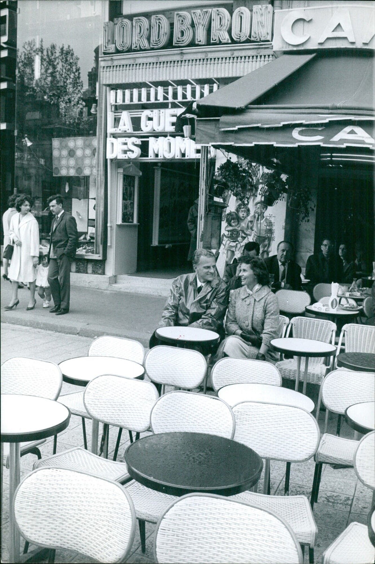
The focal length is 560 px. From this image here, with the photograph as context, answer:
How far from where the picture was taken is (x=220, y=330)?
5.25 m

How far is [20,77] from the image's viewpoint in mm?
8688

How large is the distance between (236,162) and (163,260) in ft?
14.5

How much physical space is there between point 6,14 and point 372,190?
9.46 m

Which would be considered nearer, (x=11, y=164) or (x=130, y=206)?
(x=11, y=164)

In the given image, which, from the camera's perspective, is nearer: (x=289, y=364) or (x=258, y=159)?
(x=289, y=364)

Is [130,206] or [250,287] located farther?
[130,206]

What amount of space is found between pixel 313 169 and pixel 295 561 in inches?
356

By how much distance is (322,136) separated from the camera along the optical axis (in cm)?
503

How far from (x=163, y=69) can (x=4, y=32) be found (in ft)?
26.2

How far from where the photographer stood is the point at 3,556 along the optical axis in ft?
8.90

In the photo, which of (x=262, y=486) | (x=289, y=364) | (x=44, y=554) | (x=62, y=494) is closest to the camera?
(x=62, y=494)

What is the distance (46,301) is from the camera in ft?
28.6

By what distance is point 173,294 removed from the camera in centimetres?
533

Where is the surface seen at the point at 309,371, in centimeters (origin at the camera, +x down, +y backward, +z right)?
(77, -482, 105)

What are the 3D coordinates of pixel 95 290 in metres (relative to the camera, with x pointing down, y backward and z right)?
(0.17, -10.86, -1.79)

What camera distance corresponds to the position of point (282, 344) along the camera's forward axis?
455cm

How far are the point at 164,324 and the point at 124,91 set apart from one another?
673cm

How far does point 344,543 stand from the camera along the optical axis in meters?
2.37

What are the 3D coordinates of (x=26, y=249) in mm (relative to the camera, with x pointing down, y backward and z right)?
(-449, -7652, -2199)

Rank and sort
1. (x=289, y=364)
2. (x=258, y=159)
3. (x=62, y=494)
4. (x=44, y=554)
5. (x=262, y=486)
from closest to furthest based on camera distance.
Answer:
(x=62, y=494) → (x=44, y=554) → (x=262, y=486) → (x=289, y=364) → (x=258, y=159)

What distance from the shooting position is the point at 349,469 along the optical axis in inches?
158

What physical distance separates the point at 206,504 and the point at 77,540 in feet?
1.72
